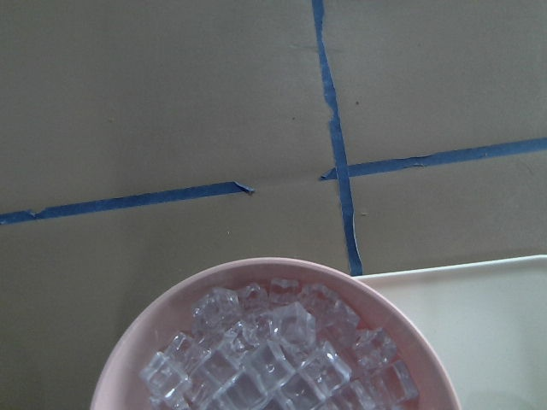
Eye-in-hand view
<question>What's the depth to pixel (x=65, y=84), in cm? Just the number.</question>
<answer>36.2</answer>
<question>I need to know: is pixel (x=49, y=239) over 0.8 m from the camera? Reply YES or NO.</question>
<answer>NO</answer>
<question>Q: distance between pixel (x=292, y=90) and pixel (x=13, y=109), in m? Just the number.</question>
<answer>0.258</answer>
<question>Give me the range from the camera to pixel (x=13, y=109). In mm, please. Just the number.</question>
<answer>363</answer>
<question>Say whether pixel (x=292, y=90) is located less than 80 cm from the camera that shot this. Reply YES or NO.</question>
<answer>YES</answer>
